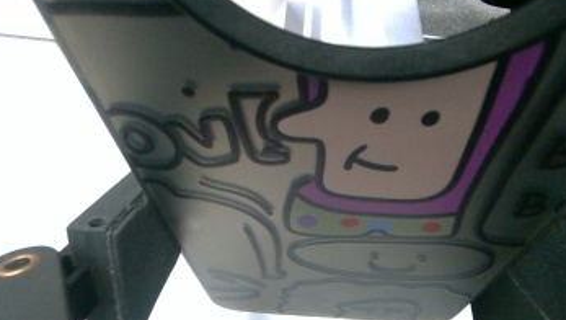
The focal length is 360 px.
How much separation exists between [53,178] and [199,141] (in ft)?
0.588

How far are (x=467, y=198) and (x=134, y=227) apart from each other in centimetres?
5.9

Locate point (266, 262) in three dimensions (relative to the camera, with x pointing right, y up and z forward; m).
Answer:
(-0.004, -0.024, 0.083)

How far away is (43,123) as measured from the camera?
208mm

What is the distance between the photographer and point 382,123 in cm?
4.3

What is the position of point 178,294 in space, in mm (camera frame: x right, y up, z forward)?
(-47, -61, 165)

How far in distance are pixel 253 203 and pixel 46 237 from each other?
0.160m

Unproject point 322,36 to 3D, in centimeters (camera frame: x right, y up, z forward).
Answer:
(2.9, 9.1, 25.8)

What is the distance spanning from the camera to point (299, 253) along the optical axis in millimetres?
77

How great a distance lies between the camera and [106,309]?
2.74 inches

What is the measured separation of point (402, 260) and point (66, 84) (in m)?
0.230

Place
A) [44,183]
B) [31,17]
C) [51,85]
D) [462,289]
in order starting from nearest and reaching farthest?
[462,289] → [44,183] → [51,85] → [31,17]

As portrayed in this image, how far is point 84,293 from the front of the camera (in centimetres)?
6.6

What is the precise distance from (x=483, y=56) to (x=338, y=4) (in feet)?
0.886

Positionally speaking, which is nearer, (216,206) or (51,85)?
(216,206)

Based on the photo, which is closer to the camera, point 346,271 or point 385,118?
point 385,118

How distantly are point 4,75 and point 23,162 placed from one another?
71 millimetres

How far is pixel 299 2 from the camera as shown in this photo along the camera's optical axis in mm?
276

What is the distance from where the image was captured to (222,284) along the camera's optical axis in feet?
0.320

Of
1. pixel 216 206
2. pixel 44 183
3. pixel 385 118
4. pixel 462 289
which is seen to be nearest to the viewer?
pixel 385 118

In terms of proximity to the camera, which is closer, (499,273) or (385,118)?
(385,118)

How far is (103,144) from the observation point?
0.667 feet

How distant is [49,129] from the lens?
206mm
